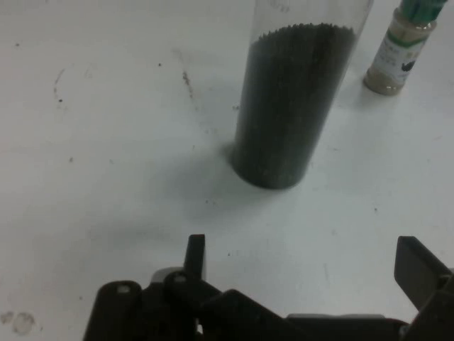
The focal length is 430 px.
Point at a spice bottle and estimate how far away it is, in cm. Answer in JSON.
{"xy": [399, 45], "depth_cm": 39.1}
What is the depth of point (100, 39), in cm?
44.0
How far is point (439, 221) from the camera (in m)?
0.336
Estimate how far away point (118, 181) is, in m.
0.329
